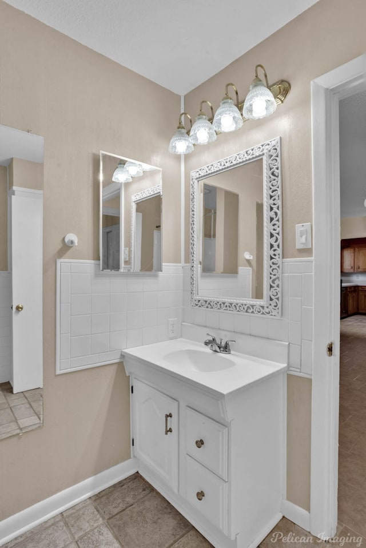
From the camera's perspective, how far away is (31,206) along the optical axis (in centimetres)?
144

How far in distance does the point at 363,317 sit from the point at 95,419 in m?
8.33

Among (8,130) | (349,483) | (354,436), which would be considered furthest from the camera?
(354,436)

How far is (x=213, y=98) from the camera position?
1861 millimetres

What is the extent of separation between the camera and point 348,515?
4.91 feet

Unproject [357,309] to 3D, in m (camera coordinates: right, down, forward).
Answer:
(5.00, 1.03, 8.35)

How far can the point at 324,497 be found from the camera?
4.35 feet

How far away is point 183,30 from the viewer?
152 cm

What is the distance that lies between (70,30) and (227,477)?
2.27 metres

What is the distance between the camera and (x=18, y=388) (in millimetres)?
1418

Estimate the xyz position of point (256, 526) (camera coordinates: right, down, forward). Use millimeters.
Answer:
(335, 1153, 1328)

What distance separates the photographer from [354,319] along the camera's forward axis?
7.61 metres

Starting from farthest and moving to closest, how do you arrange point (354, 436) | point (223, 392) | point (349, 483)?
point (354, 436), point (349, 483), point (223, 392)

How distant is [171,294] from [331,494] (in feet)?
4.41

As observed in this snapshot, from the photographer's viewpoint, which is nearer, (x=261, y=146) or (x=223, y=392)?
(x=223, y=392)

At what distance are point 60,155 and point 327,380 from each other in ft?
5.66

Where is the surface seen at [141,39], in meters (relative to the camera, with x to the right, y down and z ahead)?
(-0.22, -1.27, 1.58)

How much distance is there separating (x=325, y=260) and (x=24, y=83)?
65.8 inches

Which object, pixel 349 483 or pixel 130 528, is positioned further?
pixel 349 483

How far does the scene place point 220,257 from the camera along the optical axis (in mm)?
1829

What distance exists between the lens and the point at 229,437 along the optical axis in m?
1.20

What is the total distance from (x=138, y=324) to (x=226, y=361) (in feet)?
1.95

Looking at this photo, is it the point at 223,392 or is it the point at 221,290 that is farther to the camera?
the point at 221,290
